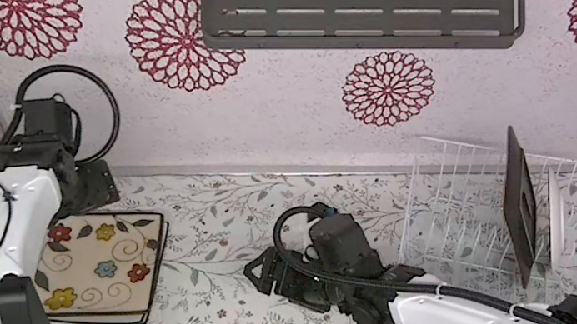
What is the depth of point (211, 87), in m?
1.136
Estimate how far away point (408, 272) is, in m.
0.725
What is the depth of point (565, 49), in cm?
108.0
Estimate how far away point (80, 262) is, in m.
1.059
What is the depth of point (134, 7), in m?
1.003
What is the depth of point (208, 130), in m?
1.204
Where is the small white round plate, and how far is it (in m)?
(557, 215), 0.985 m
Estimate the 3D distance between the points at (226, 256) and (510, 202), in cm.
48.2
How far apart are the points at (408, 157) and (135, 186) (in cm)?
55.6
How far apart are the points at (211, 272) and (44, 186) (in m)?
0.444
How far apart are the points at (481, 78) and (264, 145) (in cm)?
42.7
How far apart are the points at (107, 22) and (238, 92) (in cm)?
25.5
